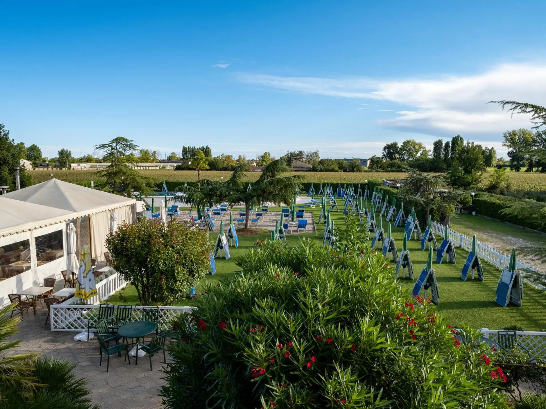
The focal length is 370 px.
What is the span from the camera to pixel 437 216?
2012cm

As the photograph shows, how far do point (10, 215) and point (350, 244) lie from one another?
854 cm

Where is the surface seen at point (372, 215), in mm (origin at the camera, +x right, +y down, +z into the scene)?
(4922, 533, 18016)

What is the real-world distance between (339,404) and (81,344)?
21.2 ft

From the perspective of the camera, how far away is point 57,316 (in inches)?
309

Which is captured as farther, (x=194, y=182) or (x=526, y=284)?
(x=194, y=182)

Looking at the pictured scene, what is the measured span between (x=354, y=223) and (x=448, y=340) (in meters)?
2.69

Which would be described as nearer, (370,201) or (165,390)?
(165,390)

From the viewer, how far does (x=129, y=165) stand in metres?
21.4

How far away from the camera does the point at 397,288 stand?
12.4 ft

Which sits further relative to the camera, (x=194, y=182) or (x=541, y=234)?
(x=194, y=182)

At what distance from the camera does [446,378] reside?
2.70 meters

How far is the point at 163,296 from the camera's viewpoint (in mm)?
8244

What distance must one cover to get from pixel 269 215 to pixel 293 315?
895 inches

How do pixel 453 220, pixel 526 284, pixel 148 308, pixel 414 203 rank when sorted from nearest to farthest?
pixel 148 308
pixel 526 284
pixel 414 203
pixel 453 220

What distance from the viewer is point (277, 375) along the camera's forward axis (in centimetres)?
289

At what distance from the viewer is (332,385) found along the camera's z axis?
2727 millimetres

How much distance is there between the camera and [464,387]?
2.79m

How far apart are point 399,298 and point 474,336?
53.5 inches

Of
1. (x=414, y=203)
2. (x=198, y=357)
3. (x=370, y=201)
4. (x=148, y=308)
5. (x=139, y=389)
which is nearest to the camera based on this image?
(x=198, y=357)

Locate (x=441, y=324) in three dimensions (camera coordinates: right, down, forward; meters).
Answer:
(1.62, 1.15, 3.50)

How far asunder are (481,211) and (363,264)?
26.0 m

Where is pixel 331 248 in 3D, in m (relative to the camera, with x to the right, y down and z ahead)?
(0.80, 0.61, 4.99)
